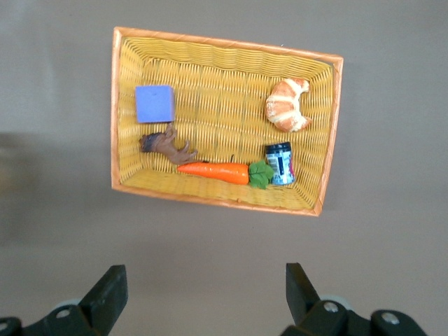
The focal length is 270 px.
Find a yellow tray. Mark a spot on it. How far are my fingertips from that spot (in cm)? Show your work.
Where the fingertips would meet: at (207, 267), depth ≈ 16.4 cm
Yellow tray: at (120, 105), depth ≈ 47.4 cm
Forward = object depth − fingertip depth = 47.4 − 16.4 = 31.0 cm
Right of the fingertips ≈ -17.4 cm
Down from the fingertips ≈ -17.2 cm
Straight-line distance = √(forward² + right² + down²) = √(31.0² + (-17.4)² + (-17.2)²) = 39.5 cm
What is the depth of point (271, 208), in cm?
50.5
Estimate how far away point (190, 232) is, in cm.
57.3
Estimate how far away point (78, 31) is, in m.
0.518
